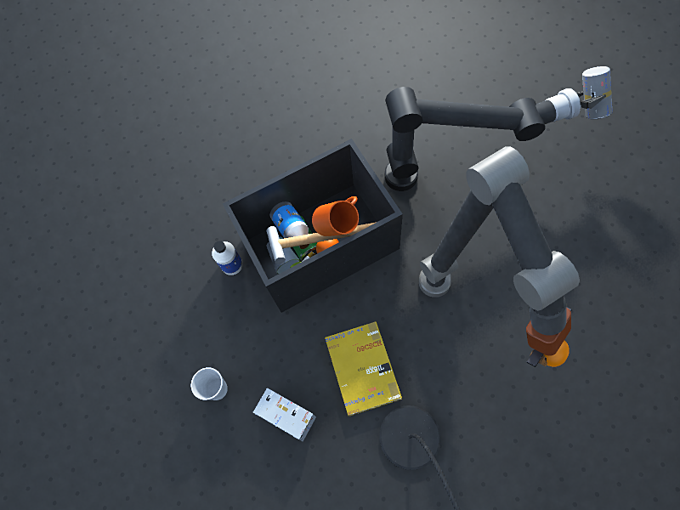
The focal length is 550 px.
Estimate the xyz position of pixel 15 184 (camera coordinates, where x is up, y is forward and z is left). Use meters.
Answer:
(0.222, 1.737, 1.027)

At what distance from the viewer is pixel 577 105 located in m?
1.405

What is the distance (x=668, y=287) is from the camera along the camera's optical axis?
4.811ft

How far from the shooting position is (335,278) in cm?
150.1

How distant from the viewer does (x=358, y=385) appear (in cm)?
139.6

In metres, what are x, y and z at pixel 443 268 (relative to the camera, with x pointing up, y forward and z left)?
(-0.032, 1.325, -0.250)

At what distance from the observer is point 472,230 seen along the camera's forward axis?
105.7 centimetres

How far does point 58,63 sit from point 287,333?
129.6 cm

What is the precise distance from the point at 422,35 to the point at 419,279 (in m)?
0.890

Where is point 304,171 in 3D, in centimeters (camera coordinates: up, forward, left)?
(22.1, 144.9, 9.3)

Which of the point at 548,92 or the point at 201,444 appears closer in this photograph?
the point at 201,444

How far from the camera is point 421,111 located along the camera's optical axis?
1332mm

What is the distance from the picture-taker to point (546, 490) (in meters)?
1.300

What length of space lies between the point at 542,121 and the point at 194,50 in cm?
119.7

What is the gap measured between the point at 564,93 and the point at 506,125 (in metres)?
0.180

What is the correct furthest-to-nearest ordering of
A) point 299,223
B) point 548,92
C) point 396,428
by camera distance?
point 548,92 > point 299,223 > point 396,428

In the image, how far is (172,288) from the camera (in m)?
1.564

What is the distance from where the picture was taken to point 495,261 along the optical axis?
5.014 ft

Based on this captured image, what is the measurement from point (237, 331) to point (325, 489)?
18.41 inches

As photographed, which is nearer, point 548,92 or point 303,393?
point 303,393

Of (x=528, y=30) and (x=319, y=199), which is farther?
(x=528, y=30)

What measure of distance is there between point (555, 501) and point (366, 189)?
2.970 ft

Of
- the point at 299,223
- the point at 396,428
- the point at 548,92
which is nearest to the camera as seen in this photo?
the point at 396,428
